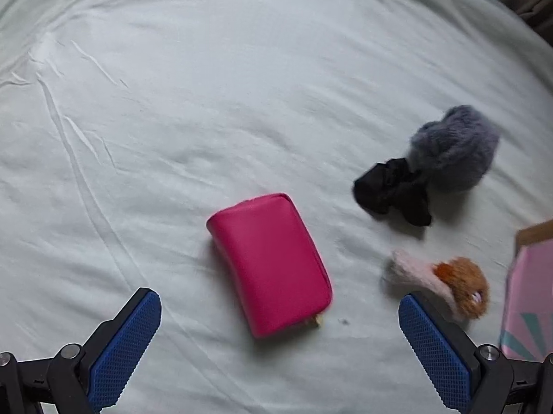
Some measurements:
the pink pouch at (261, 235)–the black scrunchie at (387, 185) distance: 0.125 m
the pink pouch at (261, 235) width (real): 0.063 m
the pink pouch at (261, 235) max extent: 0.095 m
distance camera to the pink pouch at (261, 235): 0.199 m
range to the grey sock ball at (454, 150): 0.218 m
